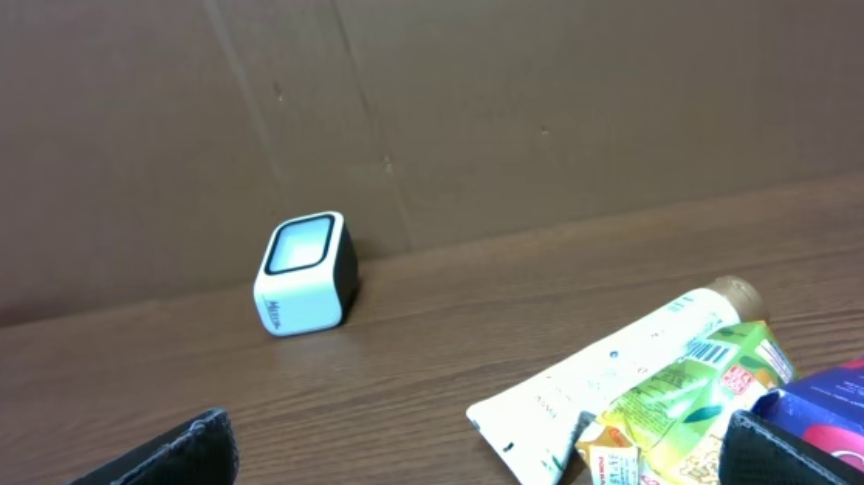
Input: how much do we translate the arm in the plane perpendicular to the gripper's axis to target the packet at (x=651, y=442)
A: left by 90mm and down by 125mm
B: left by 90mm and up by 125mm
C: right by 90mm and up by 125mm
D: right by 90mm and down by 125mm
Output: D: right by 90mm and down by 125mm
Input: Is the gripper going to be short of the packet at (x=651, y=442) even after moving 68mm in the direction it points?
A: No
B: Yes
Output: B: Yes
